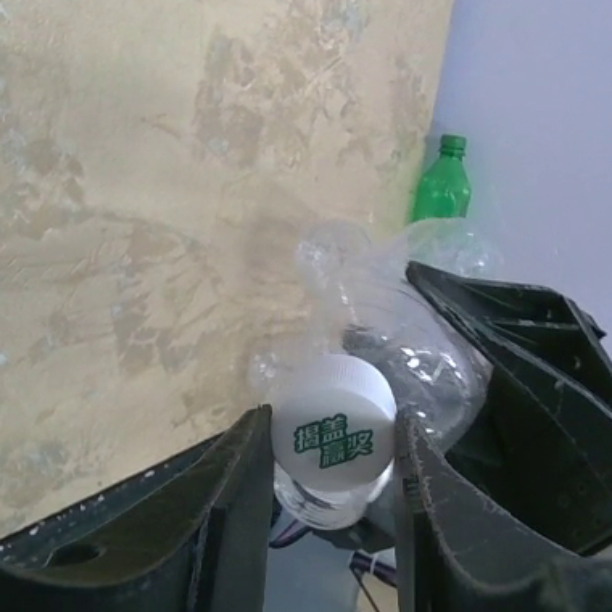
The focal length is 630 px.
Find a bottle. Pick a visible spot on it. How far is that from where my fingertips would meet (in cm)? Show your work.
Where the fingertips would meet: pixel (331, 419), depth ≈ 14.8 cm
Bottle: pixel (443, 189), depth ≈ 72.2 cm
Forward = object depth - fingertip depth = 72.2 - 14.8 = 57.4 cm
Right of the fingertips ≈ 9.7 cm
Down from the fingertips ≈ -17.0 cm
Distance = √(forward² + right² + down²) = √(57.4² + 9.7² + (-17.0)²) = 60.6 cm
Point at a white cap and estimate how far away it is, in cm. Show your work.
Location: (332, 424)
Opposite edges: (333, 355), (333, 490)
Size in the image = 490 - 355 = 135 px
Real size ≈ 3.0 cm
Depth = focal length × real size / size in the image = 630 × 3.0 / 135 = 14.0 cm
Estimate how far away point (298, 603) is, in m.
0.729
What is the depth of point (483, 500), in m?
0.089
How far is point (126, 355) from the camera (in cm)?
39.6
